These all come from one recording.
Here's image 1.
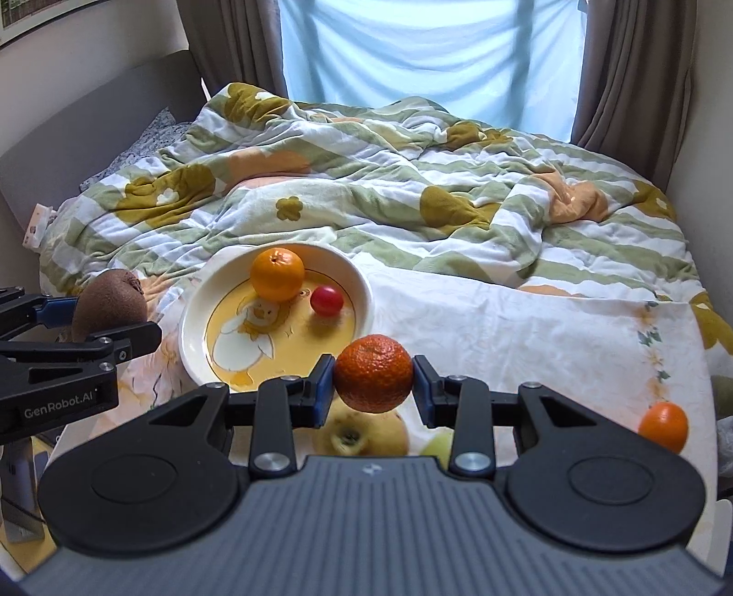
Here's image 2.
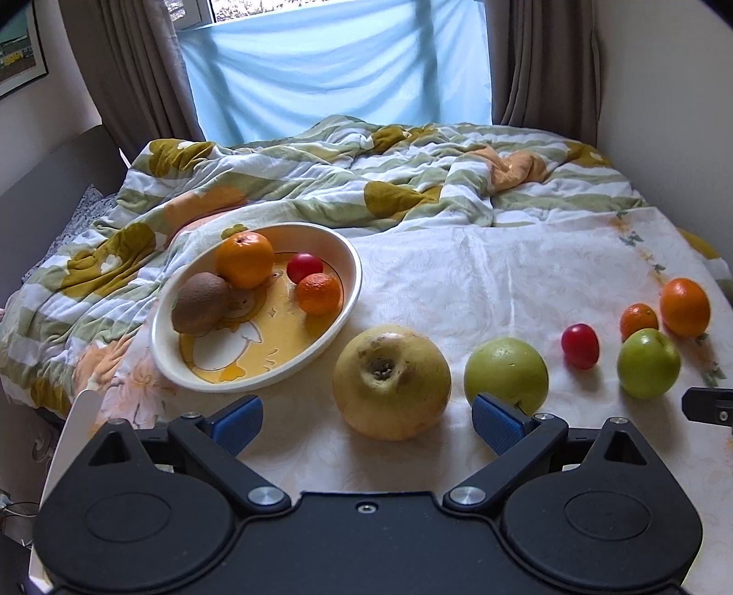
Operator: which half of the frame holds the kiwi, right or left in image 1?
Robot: left
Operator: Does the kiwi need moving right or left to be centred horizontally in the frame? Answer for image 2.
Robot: right
